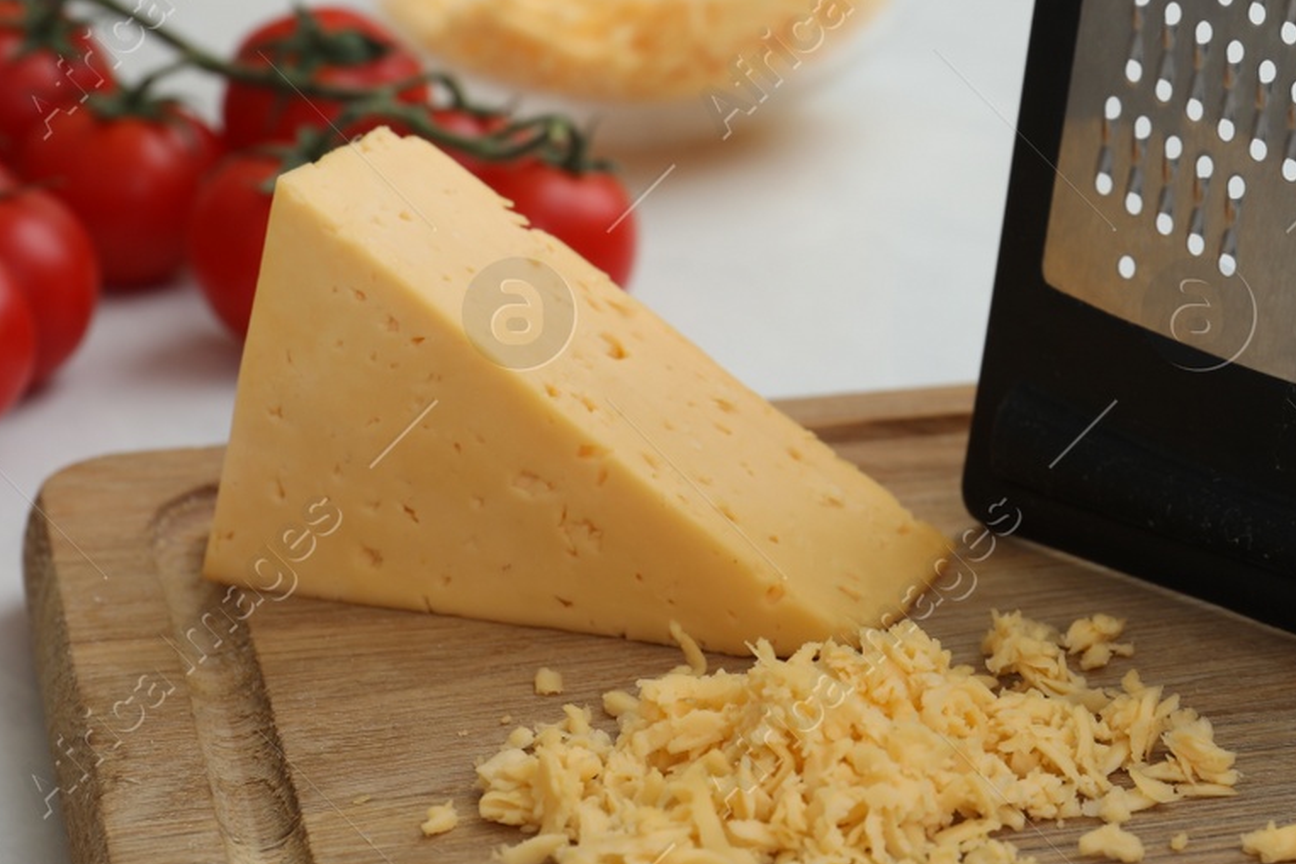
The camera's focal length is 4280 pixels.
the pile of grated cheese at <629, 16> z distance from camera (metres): 0.833
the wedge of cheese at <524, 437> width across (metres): 0.056
